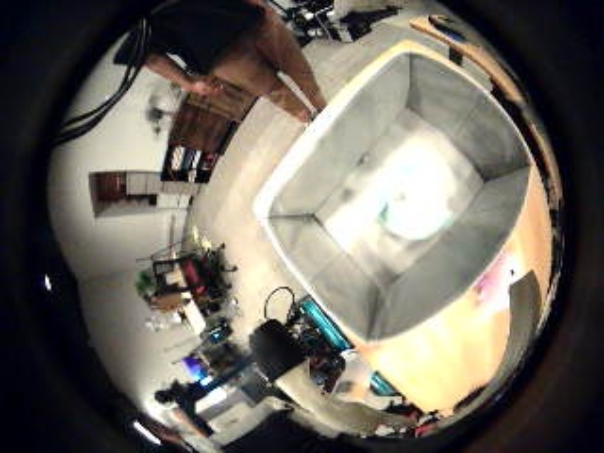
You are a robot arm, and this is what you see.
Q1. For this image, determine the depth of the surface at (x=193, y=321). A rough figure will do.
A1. That's 178 centimeters.

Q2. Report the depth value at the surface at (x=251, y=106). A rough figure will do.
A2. Around 147 centimeters.

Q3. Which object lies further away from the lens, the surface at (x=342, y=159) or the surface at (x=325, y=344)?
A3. I'd go with the surface at (x=325, y=344).

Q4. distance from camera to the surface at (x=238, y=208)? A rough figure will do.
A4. The surface at (x=238, y=208) sits about 170 centimeters away.

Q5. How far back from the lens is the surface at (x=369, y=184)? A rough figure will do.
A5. Around 25 centimeters.

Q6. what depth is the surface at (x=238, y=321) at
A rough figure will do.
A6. I'd say 204 centimeters.

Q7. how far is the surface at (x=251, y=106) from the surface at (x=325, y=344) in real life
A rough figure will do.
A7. Around 237 centimeters.

